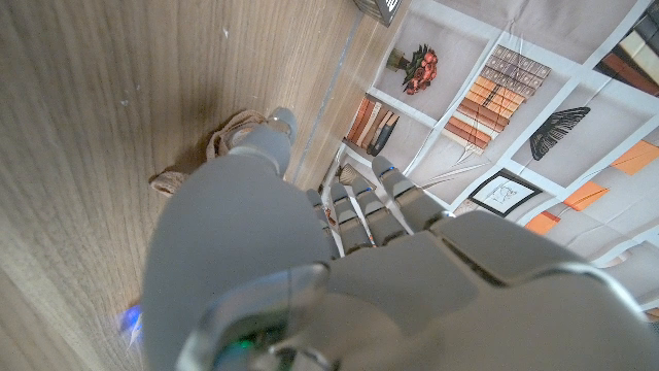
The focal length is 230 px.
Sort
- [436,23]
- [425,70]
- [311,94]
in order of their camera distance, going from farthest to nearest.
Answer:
1. [425,70]
2. [436,23]
3. [311,94]

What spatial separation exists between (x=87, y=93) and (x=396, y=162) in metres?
0.622

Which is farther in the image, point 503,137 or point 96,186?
point 503,137

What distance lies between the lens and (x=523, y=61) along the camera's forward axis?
44.7 centimetres

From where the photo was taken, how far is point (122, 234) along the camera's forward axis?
17.4 cm

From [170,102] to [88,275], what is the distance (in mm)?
134

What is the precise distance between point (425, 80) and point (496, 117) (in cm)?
17.2

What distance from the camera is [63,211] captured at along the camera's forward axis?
129mm

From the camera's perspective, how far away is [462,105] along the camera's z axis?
0.525 metres

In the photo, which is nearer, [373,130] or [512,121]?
[512,121]

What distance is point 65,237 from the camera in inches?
5.44

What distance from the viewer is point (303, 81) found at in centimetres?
28.2

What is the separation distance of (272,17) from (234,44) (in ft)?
0.134

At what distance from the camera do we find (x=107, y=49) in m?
0.105

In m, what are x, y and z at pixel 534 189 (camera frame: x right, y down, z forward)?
(0.485, -0.004, 0.528)

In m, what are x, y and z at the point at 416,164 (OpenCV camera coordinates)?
(0.251, -0.066, 0.626)

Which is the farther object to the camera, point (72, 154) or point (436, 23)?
point (436, 23)

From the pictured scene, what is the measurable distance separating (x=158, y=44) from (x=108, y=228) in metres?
0.120

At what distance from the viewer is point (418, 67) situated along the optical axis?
53.1 cm

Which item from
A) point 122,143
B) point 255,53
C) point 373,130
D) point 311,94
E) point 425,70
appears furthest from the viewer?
point 373,130

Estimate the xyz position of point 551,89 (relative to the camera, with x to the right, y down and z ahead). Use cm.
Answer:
(44.2, -18.2, 44.6)

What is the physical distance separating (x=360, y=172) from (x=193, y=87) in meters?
0.586

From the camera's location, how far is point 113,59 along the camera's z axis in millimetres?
109
